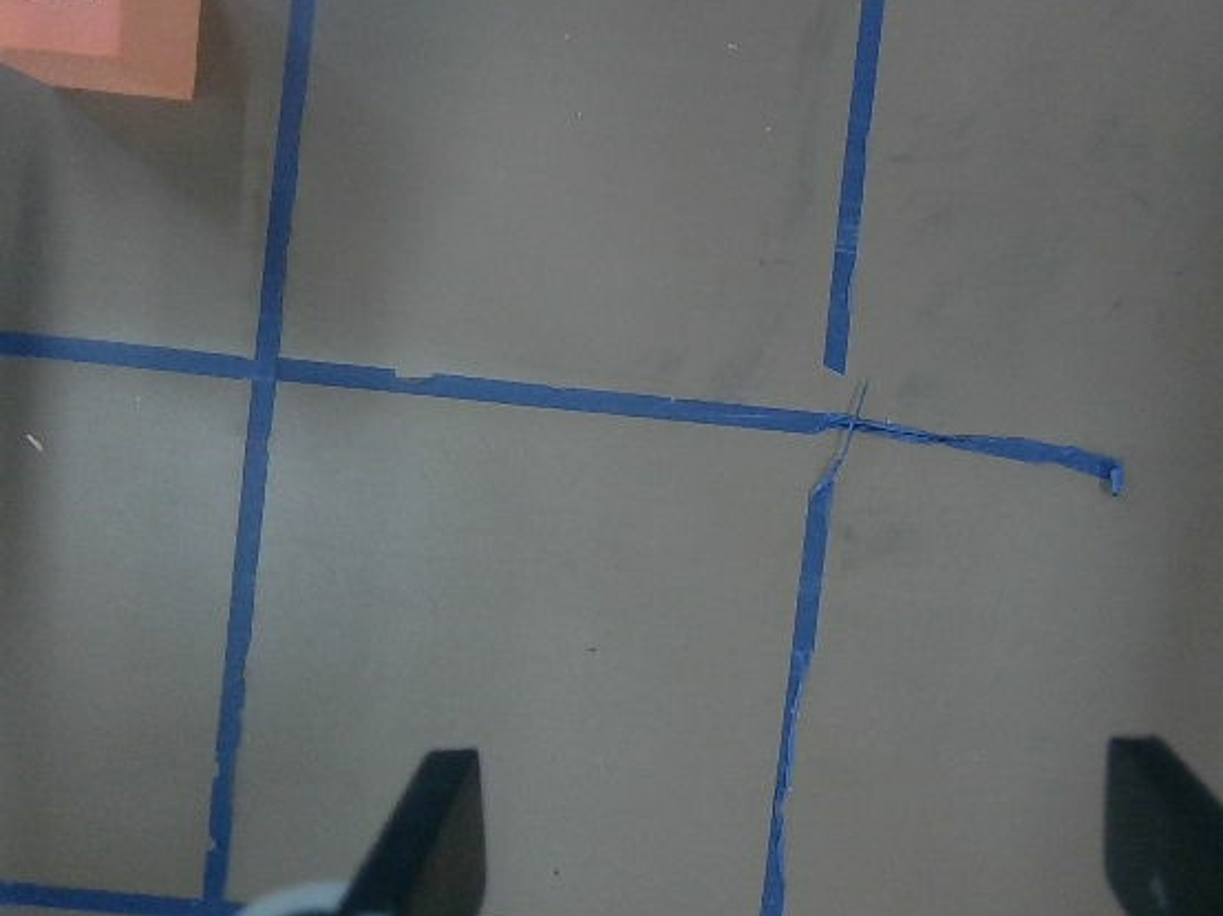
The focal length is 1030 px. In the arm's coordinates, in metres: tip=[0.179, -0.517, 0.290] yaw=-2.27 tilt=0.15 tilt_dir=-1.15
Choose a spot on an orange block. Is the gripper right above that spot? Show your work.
Orange block: at (124, 40)
Spot straight below the gripper: (700, 552)
Gap right in the image: about -0.213 m
Gap up in the image: about 0.202 m
Image right, in the arm's axes = (cos(yaw), sin(yaw)) = (cos(-2.27), sin(-2.27)) = (-0.644, -0.765)
Image up, in the arm's axes = (-sin(yaw), cos(yaw)) = (0.765, -0.644)
Move = gap right * image right + gap up * image up = -0.213 * (-0.644, -0.765) + 0.202 * (0.765, -0.644) = (0.292, 0.033) m
Target = tip + move = (0.179, -0.517) + (0.292, 0.033) = (0.471, -0.484) m
Length of the move = sqrt(0.292^2 + 0.033^2) = 0.294 m
Lined up (within 0.02 m)? 0.294 >= 0.02, so no
